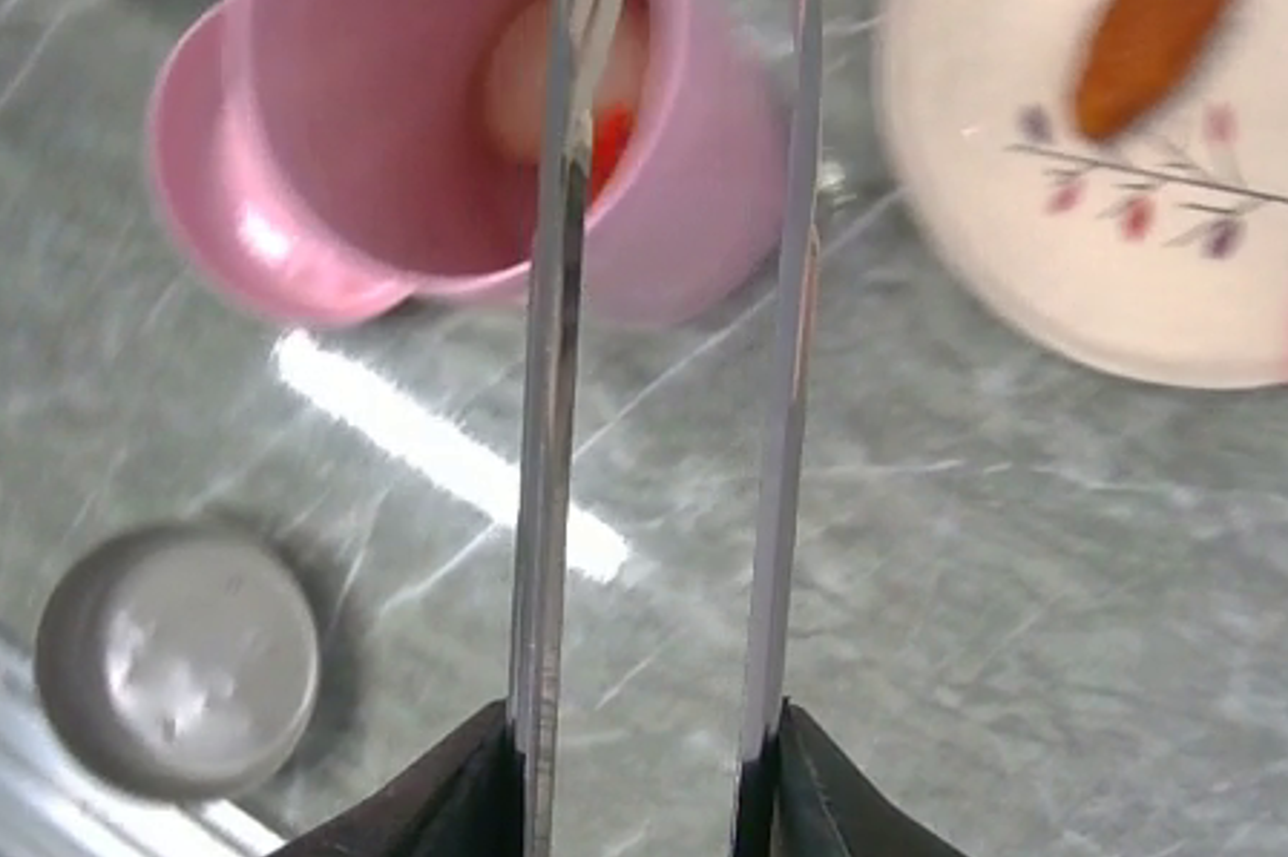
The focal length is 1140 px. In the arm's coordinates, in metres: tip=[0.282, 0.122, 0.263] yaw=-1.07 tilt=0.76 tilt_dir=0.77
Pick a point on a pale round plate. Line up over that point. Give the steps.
Pale round plate: at (1272, 234)
Spot straight below the gripper: (854, 530)
Error right in the image ~ 0.126 m
Error up in the image ~ 0.094 m
Image right, in the arm's axes = (cos(yaw), sin(yaw)) = (cos(-1.07), sin(-1.07)) = (0.480, -0.877)
Image up, in the arm's axes = (-sin(yaw), cos(yaw)) = (0.877, 0.480)
Move = error right * image right + error up * image up = 0.126 * (0.480, -0.877) + 0.094 * (0.877, 0.480) = (0.143, -0.065) m
Goal = tip + move = (0.282, 0.122) + (0.143, -0.065) = (0.425, 0.057) m
Distance to move = sqrt(0.143**2 + (-0.065)**2) = 0.157 m
Lined up already (within 0.02 m)? 0.157 >= 0.02, so no
